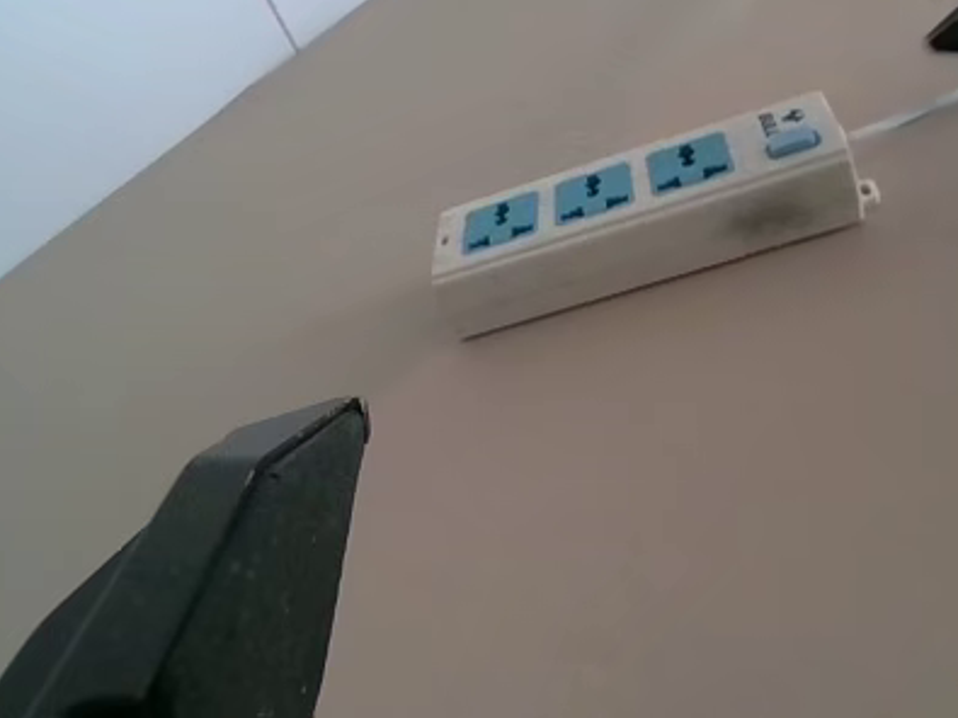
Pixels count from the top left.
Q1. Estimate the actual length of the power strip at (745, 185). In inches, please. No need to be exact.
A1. Best guess, 7in.

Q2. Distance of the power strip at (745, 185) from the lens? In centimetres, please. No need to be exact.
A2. Roughly 38cm.

